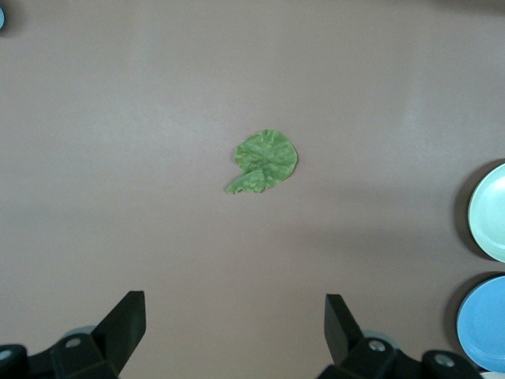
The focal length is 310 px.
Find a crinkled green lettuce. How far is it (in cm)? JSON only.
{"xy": [265, 157], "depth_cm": 58.2}
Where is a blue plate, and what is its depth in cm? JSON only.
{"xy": [481, 316], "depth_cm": 59.1}
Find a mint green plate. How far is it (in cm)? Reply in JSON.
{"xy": [486, 209], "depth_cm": 56.1}
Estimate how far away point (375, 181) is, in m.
0.582
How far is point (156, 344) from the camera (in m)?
0.637
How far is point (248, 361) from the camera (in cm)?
63.1
